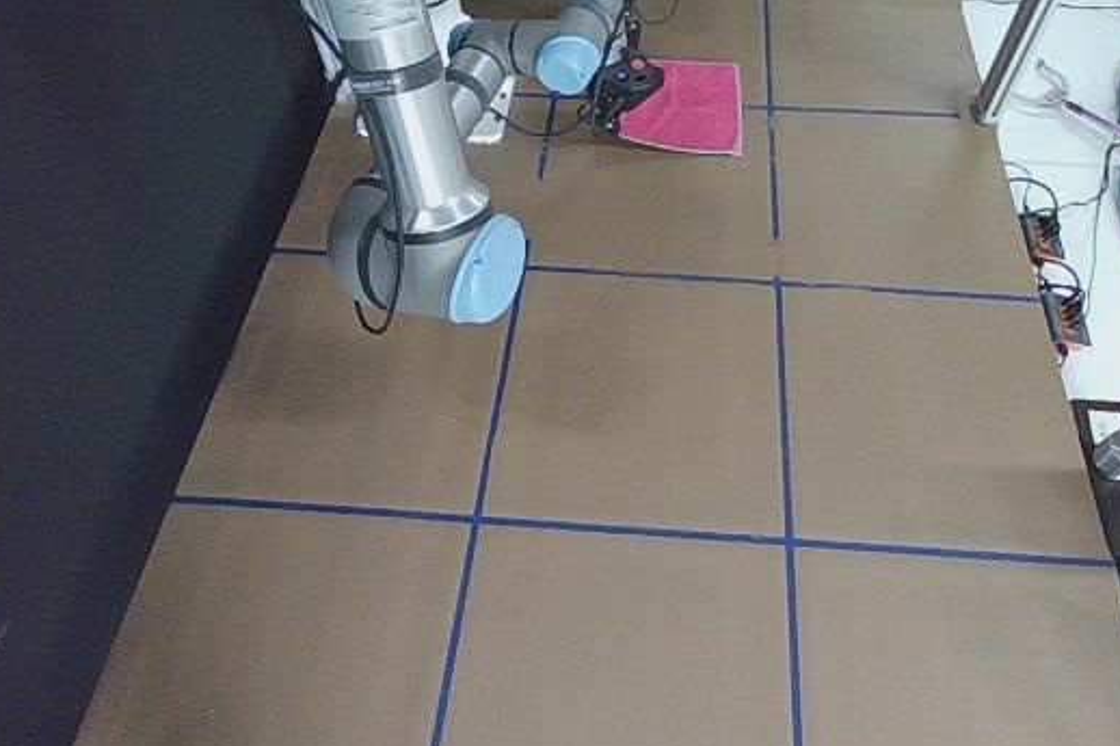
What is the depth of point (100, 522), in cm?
104.3
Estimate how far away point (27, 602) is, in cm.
91.9
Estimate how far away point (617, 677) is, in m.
0.91
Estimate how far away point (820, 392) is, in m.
1.12
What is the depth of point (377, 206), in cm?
88.4
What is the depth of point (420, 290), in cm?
82.5
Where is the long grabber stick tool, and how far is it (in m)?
(1062, 94), 1.618 m
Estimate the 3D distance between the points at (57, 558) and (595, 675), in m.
0.67
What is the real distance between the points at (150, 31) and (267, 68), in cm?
36.3
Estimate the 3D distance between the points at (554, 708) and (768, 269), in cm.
68.9
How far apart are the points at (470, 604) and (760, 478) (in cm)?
39.7
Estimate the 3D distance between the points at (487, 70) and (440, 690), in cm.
76.8
